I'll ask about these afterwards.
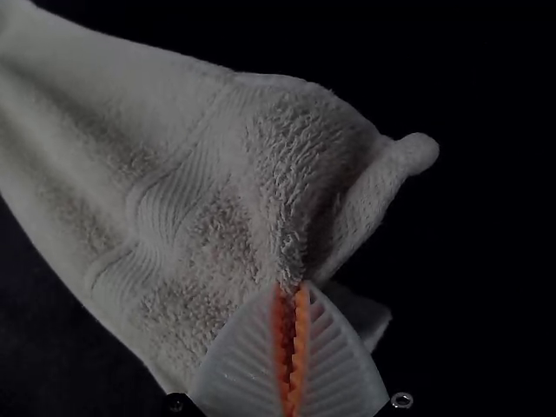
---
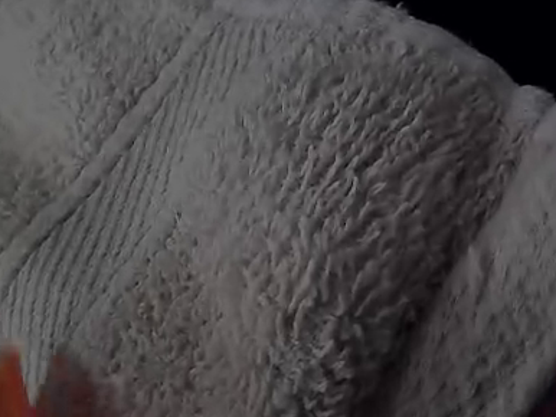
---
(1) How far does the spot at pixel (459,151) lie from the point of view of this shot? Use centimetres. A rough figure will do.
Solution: 10 cm
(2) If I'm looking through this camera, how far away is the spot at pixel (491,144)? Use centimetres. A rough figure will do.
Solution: 10 cm
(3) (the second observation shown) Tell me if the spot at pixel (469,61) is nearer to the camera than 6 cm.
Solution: No
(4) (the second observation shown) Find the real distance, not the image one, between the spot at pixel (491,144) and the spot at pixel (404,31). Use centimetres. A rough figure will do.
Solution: 2 cm
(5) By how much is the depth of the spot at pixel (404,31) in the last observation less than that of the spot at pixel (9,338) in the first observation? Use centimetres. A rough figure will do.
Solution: 20 cm
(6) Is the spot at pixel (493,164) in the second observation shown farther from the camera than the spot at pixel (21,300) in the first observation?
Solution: No
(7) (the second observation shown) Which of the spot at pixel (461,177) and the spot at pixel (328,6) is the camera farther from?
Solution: The spot at pixel (328,6)
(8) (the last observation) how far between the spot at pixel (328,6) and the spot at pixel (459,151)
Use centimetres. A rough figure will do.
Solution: 4 cm
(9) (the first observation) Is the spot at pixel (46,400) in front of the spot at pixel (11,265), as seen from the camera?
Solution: Yes
